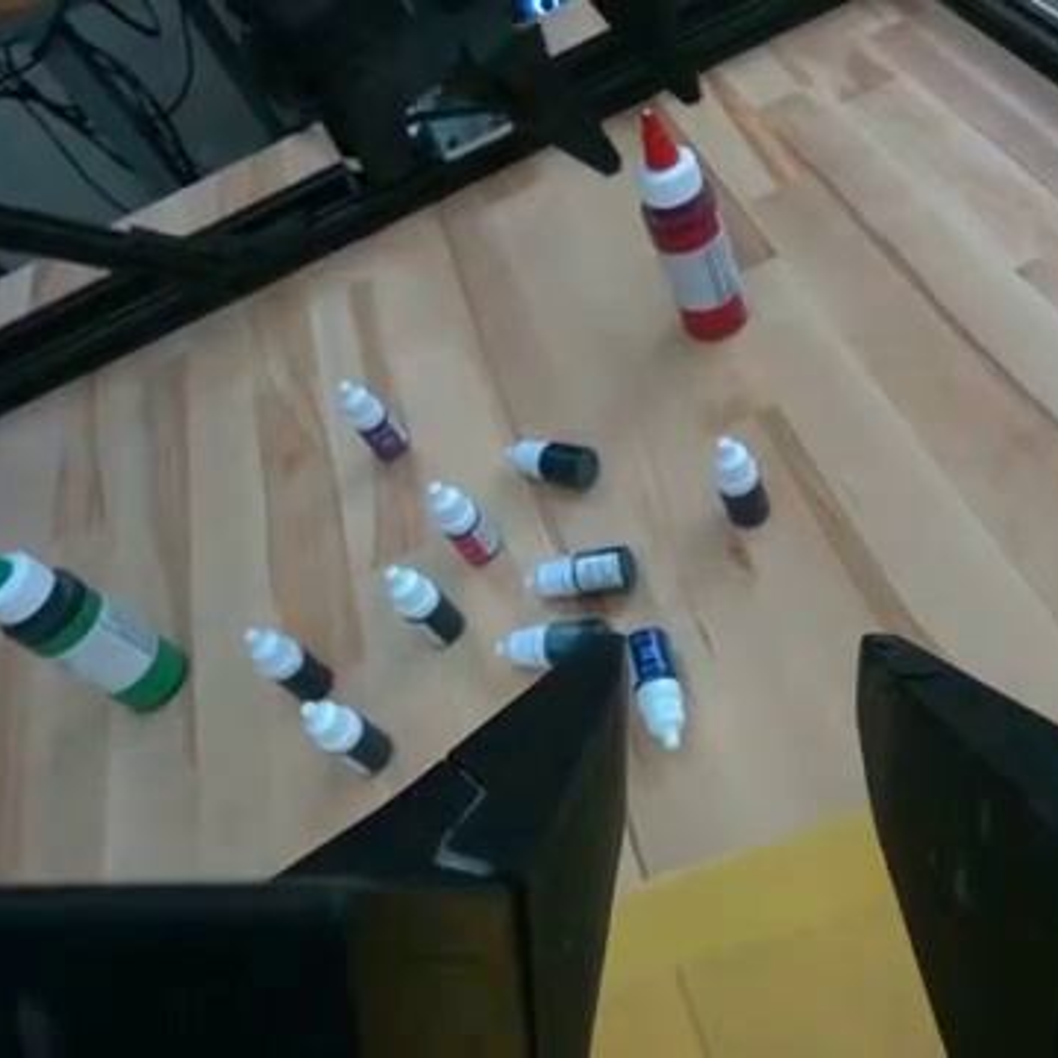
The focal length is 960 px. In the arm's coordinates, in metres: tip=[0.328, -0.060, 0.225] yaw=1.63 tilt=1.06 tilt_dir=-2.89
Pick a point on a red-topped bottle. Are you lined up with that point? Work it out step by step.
Red-topped bottle: at (680, 195)
Going straight down, the gripper lands at: (963, 1042)
Offset right in the image ≈ -0.054 m
Offset up in the image ≈ 0.320 m
Image right, in the arm's axes = (cos(yaw), sin(yaw)) = (cos(1.63), sin(1.63)) = (-0.059, 0.998)
Image up, in the arm's axes = (-sin(yaw), cos(yaw)) = (-0.998, -0.059)
Move = offset right × image right + offset up × image up = -0.054 × (-0.059, 0.998) + 0.320 × (-0.998, -0.059) = (-0.316, -0.073) m
Goal = tip + move = (0.328, -0.060) + (-0.316, -0.073) = (0.012, -0.133) m
Distance to move = √((-0.316)² + (-0.073)²) = 0.324 m
Lined up (within 0.02 m)? 0.324 ≥ 0.02, so no
